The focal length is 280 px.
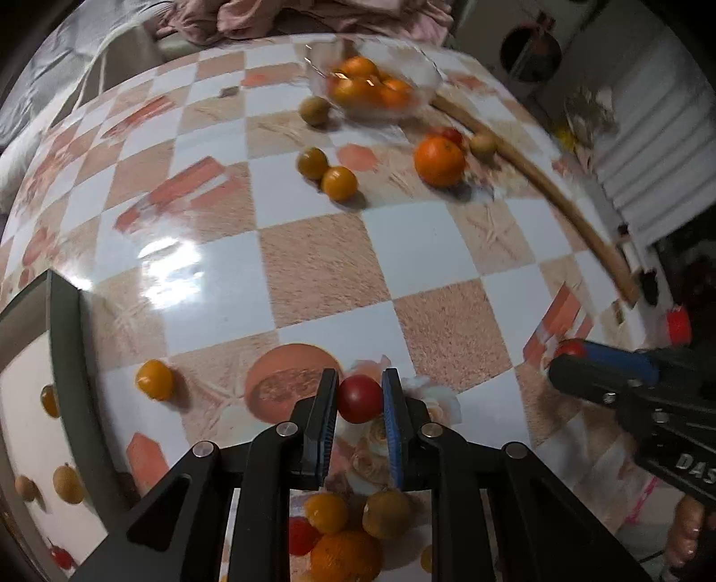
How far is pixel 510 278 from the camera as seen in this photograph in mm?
177

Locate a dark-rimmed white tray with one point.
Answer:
(67,340)

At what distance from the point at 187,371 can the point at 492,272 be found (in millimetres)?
200

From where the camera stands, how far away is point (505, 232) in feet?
0.623

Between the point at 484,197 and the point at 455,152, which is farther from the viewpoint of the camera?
the point at 484,197

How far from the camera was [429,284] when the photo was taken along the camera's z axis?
16.3 cm

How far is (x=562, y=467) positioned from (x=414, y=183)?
9.64 inches

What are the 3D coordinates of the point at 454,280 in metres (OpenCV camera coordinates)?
(0.059, -0.016, 0.167)

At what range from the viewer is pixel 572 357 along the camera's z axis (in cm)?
10.2

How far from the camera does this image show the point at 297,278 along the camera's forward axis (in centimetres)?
15.0

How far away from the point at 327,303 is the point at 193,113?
0.234 m

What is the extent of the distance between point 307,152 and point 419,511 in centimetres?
22.8

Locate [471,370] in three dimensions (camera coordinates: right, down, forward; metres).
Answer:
(0.065, 0.038, 0.151)

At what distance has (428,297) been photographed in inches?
6.31

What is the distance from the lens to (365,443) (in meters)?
0.130

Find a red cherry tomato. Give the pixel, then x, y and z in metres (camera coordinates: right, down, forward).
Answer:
(359, 401), at (-0.001, 0.040, 0.111)

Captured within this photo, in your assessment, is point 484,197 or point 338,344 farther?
point 484,197

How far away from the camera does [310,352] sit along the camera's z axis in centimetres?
13.9

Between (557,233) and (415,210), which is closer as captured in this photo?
(415,210)
